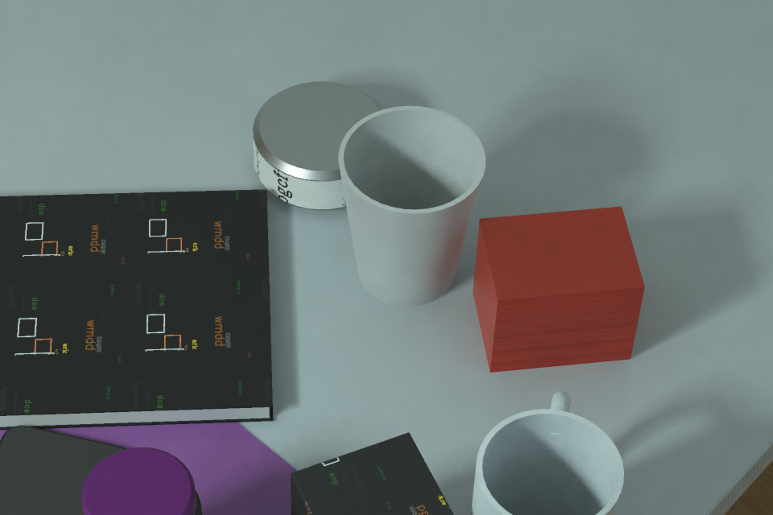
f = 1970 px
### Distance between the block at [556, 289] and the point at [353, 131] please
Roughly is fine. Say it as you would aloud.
One hundred forty-eight millimetres.

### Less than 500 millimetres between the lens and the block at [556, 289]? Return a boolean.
False

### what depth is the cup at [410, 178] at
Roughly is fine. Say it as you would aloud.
One thousand one hundred seventy-two millimetres.

